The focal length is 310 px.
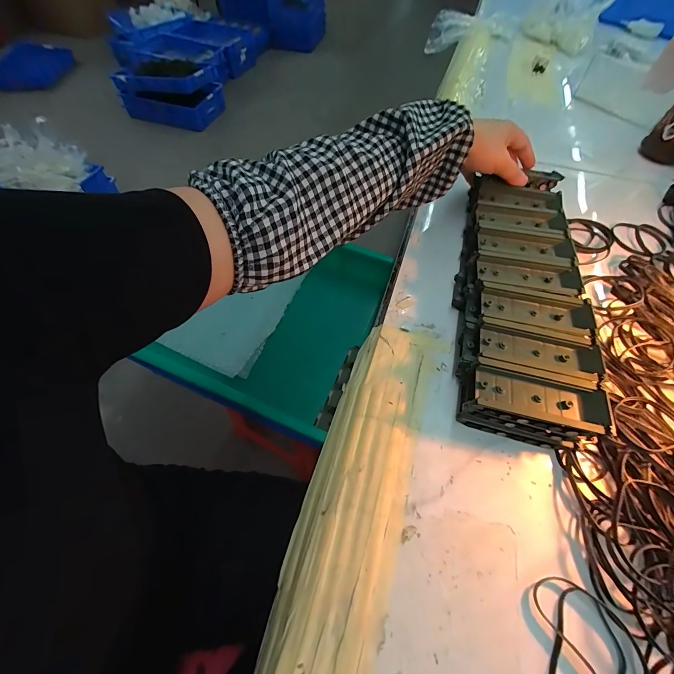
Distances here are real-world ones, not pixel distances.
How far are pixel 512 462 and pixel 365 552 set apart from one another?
14.6 cm

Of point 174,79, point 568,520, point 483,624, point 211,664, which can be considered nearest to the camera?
point 483,624

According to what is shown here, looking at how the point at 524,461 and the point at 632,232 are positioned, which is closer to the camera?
the point at 524,461

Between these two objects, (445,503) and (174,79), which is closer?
(445,503)

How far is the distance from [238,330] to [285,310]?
0.318ft

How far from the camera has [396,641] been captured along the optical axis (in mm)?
205

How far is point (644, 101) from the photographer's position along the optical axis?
1.960 ft

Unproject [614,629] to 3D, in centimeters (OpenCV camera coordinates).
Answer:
(18.9, 19.9, 21.0)

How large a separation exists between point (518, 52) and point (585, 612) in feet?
3.480

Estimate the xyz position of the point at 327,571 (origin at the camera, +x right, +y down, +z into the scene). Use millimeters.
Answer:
(-7, 166, 217)

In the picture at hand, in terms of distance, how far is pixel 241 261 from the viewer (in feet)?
0.763

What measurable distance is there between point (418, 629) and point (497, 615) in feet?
0.183

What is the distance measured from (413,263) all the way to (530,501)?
0.273 m

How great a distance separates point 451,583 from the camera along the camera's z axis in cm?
22.2

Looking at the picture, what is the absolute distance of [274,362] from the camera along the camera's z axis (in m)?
0.562

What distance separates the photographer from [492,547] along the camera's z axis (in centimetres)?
23.4

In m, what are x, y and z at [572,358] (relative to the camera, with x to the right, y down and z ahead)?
(0.205, 0.019, 0.268)

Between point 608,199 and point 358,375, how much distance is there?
0.614 meters

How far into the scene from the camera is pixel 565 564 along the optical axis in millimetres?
226

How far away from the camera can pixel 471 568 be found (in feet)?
0.744

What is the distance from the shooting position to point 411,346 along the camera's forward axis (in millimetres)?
323

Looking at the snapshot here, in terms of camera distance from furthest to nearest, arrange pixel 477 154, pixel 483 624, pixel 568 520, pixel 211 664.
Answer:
1. pixel 211 664
2. pixel 477 154
3. pixel 568 520
4. pixel 483 624
